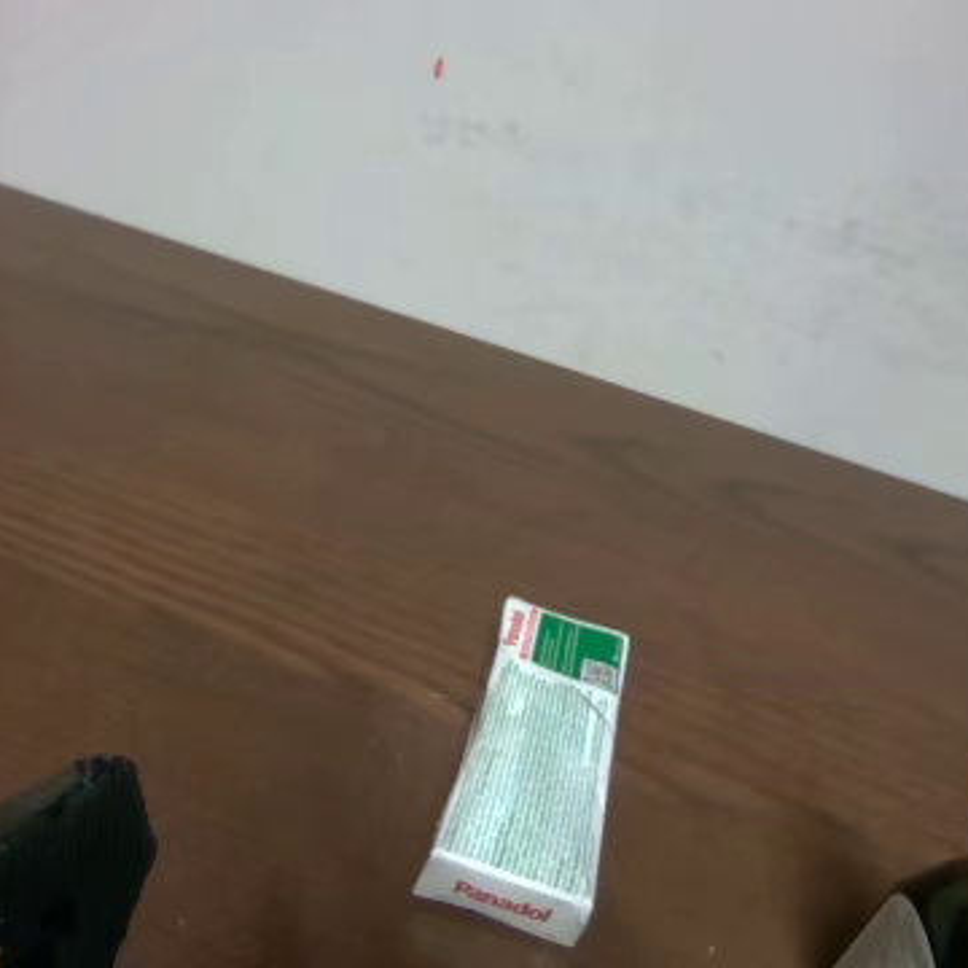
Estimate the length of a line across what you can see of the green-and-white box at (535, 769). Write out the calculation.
Actual size ≈ 4.7 cm
Edge pixels: (466, 747), (607, 792)
Apparent size = sqrt((607 - 466)^2 + (792 - 747)^2) = 148 px
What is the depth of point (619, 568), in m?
0.435
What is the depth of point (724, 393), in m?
0.606
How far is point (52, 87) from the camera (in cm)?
60.4
